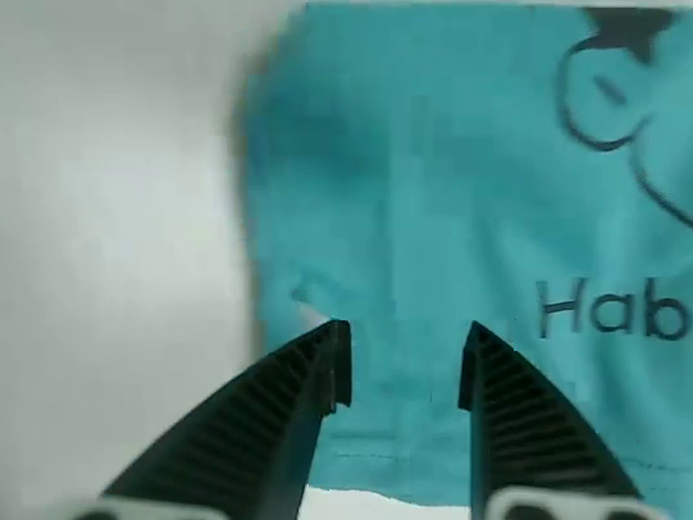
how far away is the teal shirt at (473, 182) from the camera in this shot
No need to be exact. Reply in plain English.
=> 6 in, roughly.
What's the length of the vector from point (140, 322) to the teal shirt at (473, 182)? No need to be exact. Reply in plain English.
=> Close to 5 in.
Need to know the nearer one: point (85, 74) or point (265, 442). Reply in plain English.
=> The nearer one is point (265, 442).
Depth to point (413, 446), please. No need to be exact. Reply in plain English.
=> 7 in, roughly.
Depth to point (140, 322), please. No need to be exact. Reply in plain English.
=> That's 8 in.
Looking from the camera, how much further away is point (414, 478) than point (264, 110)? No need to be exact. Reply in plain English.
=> It's 1 in farther away.
